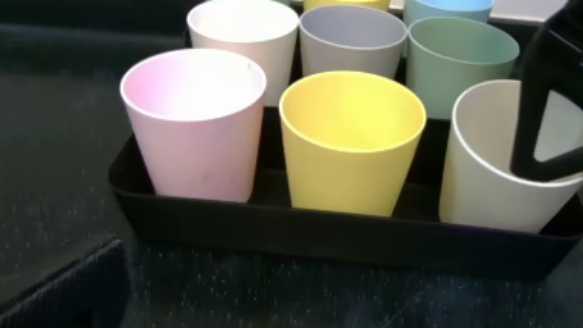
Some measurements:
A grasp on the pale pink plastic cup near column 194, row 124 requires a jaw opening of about 0.068 metres.
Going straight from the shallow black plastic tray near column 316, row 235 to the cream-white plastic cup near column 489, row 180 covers 0.096 metres.
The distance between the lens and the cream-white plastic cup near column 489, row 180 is 0.253 metres.
